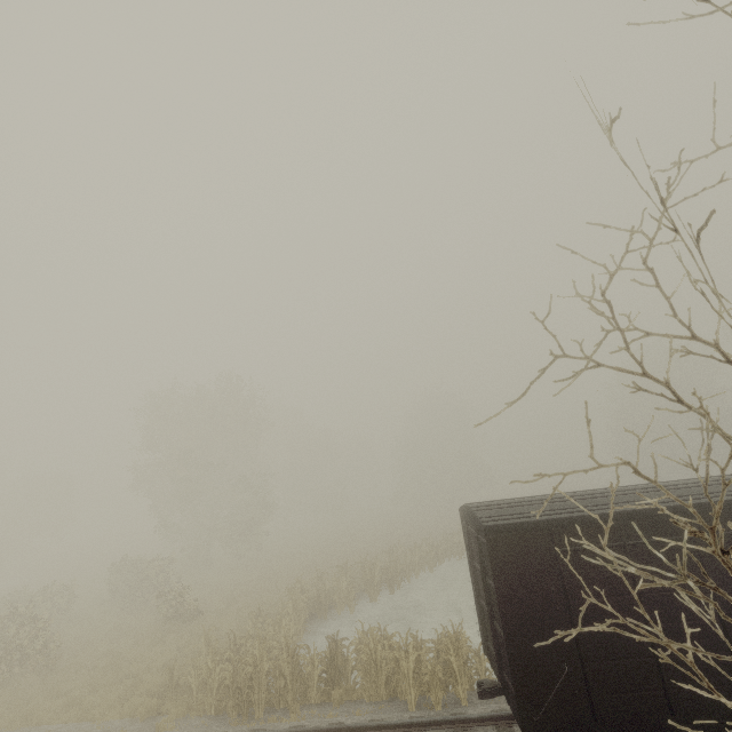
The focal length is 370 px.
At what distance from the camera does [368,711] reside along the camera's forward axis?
1003cm

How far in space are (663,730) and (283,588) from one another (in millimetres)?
21003

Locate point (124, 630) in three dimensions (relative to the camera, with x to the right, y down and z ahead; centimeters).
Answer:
(-1264, 1384, 1912)

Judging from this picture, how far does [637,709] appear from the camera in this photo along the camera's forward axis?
656 centimetres

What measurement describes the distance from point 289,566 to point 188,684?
1802 cm

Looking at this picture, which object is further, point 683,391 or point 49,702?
point 683,391

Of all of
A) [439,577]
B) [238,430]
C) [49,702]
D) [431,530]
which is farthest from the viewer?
[431,530]

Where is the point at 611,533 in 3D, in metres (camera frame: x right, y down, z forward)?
(4.92, 3.36, 7.34)

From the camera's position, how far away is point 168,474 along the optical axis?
32.2 m

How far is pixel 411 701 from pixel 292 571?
19.7 m

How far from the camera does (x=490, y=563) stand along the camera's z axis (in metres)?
7.41

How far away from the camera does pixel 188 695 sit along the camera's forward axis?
11.7 m

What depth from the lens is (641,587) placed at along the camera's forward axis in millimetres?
3289

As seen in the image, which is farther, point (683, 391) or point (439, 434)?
point (439, 434)

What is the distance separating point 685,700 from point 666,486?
397 cm

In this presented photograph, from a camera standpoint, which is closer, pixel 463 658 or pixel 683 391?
pixel 463 658

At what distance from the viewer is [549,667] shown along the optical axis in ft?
22.5

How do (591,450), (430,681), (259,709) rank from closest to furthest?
(591,450)
(430,681)
(259,709)
